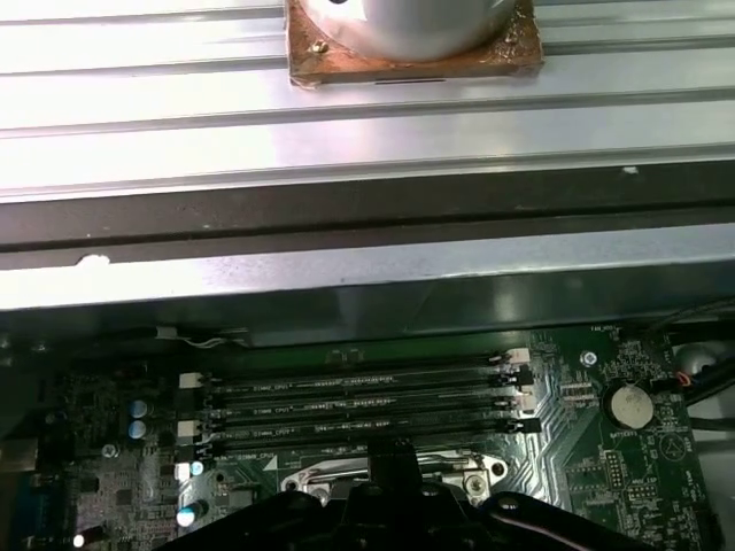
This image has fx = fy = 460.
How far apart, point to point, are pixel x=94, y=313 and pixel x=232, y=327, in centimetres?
5.2 centimeters
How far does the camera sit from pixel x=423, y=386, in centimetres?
21.5 centimeters
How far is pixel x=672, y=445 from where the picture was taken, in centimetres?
21.3 centimeters
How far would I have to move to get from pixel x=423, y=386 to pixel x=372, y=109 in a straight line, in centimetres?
16.7 centimeters
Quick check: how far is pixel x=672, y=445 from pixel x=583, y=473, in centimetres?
4.6 centimeters
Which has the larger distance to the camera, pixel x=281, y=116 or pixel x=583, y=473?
pixel x=281, y=116
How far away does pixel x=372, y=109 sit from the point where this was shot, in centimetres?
27.6 centimeters
